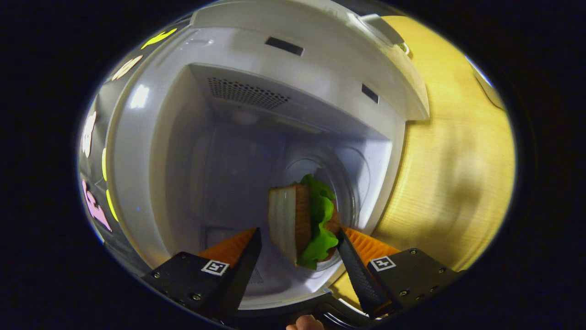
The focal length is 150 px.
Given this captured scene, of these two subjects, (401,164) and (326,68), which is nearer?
(326,68)

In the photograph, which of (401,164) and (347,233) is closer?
(347,233)

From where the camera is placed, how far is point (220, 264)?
0.062m

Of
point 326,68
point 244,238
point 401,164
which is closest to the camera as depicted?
point 326,68

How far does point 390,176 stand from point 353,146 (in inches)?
2.33

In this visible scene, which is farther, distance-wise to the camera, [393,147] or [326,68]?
[393,147]

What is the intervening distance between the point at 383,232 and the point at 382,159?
0.110m

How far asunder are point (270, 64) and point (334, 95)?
1.67 inches

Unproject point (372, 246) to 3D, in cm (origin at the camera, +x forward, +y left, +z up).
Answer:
(8.9, -6.3, -7.1)

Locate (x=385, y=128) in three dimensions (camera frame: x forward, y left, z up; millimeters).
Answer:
(107, -81, 39)

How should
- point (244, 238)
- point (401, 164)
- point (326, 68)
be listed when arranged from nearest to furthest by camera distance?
point (326, 68), point (244, 238), point (401, 164)

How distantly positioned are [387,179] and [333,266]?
14.5 cm

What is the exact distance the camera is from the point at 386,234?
0.468 feet

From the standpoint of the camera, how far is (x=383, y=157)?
0.128m

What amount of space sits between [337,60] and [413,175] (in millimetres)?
157

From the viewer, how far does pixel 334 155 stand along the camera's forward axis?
0.189 meters

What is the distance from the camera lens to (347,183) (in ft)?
0.541

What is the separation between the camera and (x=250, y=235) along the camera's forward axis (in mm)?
119

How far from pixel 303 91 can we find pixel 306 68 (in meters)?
0.016

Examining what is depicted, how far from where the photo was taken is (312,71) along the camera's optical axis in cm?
6.3

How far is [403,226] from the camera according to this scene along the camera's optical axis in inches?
4.96

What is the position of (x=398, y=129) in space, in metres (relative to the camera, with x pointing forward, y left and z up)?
(0.119, -0.109, 0.045)

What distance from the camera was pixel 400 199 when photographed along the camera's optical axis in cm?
13.9
